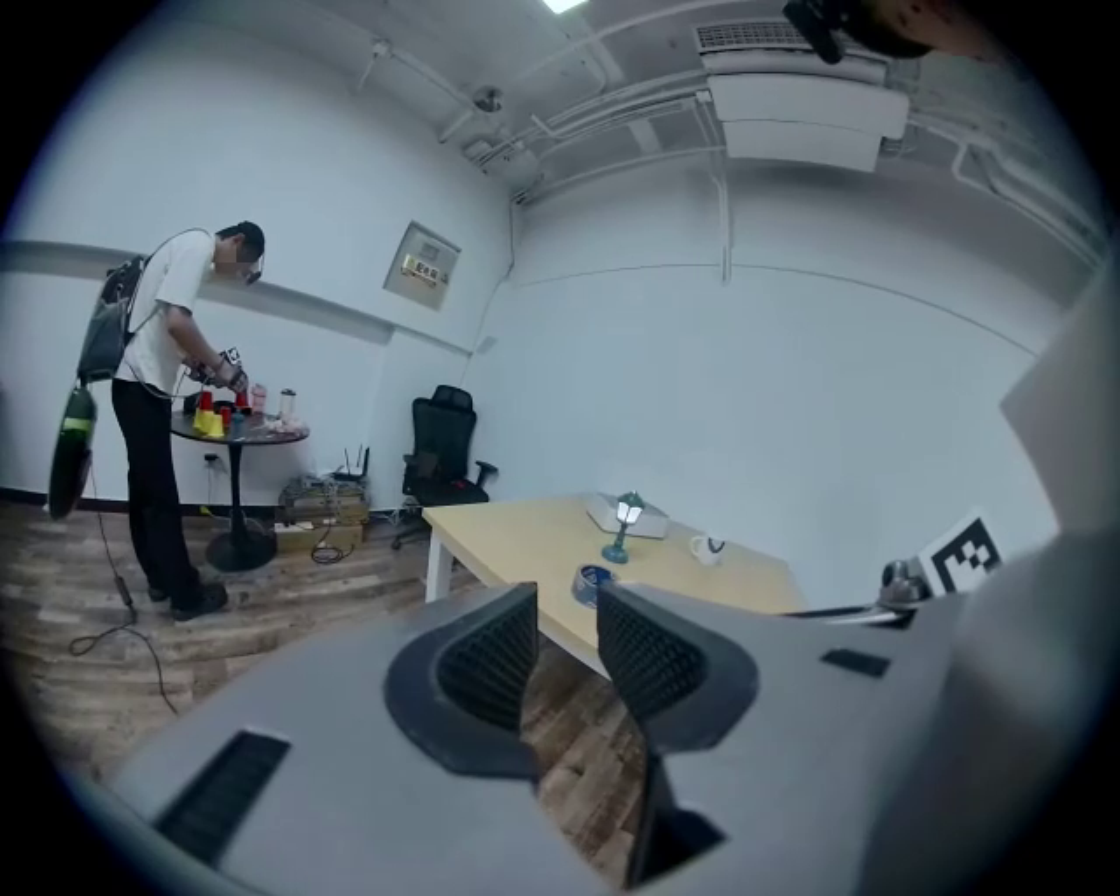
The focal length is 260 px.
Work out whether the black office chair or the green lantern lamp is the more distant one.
The black office chair
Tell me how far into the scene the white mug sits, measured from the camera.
72.7 cm
